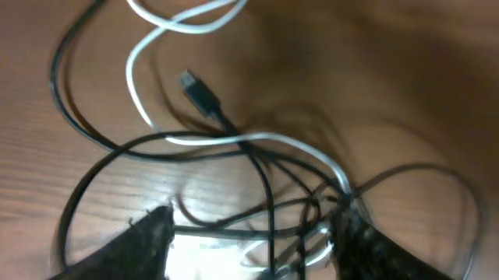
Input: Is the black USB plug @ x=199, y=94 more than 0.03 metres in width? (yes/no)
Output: No
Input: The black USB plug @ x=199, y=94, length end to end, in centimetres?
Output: Roughly 4.1 centimetres
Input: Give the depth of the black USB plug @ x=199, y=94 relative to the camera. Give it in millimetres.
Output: Roughly 202 millimetres
